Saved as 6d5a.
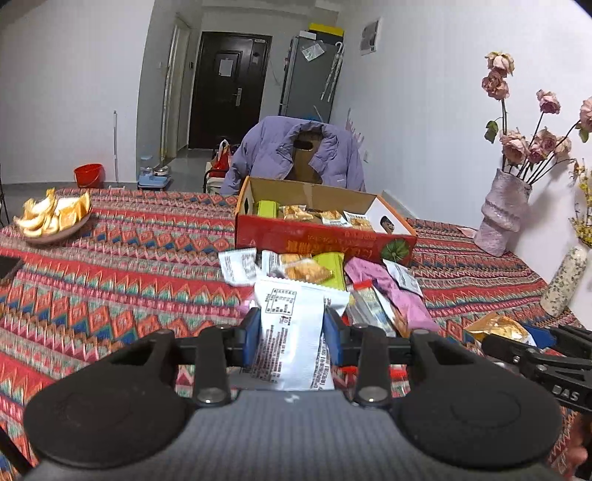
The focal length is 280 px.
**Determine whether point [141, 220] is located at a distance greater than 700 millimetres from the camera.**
Nope.

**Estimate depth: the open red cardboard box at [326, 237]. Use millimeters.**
459 millimetres.

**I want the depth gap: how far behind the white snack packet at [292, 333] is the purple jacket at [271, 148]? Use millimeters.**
1062 millimetres.

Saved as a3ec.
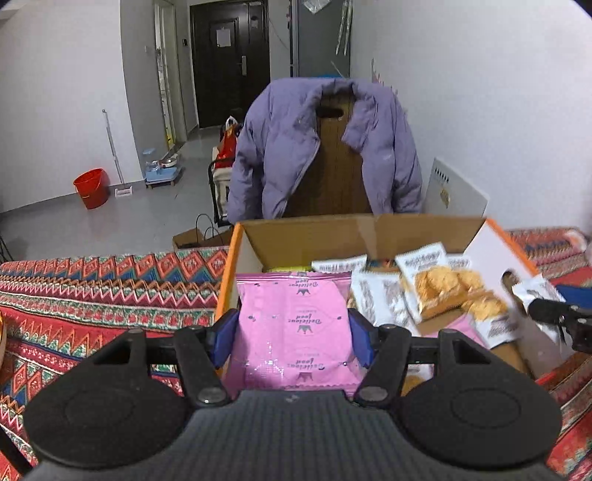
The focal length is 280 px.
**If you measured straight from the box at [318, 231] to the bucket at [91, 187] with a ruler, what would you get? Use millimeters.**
2545 millimetres.

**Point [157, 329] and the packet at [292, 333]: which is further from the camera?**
Point [157, 329].

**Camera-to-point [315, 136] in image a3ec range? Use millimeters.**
844 millimetres.

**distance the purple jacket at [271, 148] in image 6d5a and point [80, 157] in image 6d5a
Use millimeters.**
2428 millimetres.

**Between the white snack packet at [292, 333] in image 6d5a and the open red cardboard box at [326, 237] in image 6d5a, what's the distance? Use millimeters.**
329 millimetres.

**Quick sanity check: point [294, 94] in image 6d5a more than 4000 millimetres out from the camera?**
Nope.

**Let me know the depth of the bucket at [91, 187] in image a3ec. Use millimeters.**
1969 millimetres.

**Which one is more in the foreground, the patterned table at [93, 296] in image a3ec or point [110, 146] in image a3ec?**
The patterned table at [93, 296] in image a3ec.

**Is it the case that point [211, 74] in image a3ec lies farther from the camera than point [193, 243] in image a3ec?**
Yep.

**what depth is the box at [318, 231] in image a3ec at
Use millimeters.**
312 millimetres.

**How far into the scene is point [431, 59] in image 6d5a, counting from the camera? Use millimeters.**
1077 millimetres.

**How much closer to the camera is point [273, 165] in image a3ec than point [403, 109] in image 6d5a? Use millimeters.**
490 millimetres.

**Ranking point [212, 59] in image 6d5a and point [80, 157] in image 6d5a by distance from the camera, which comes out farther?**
Point [212, 59] in image 6d5a.

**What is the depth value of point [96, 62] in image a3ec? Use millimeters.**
1478 millimetres.

